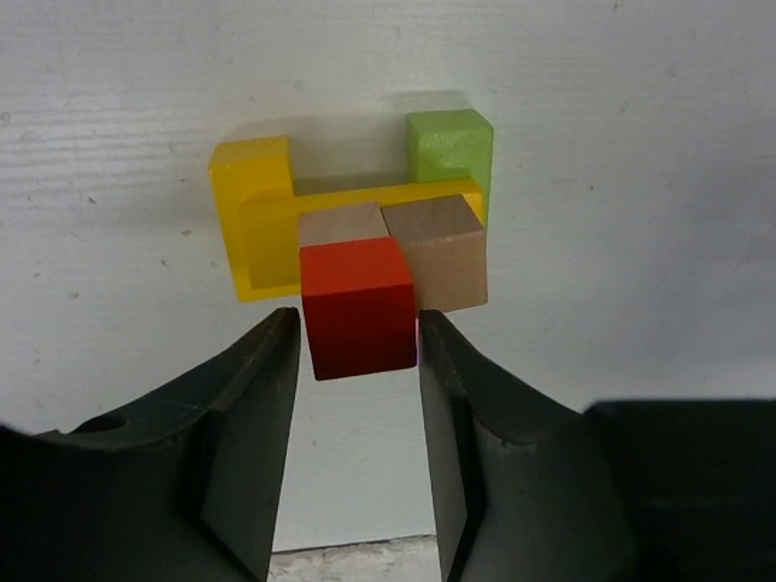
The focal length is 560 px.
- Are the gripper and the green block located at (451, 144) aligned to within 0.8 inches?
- No
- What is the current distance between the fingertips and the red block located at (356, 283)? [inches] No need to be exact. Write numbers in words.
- One inch
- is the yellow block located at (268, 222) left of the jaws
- Yes
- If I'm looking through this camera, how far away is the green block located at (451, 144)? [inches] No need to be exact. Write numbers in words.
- Seven inches
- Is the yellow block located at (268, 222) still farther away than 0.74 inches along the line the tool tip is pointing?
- Yes
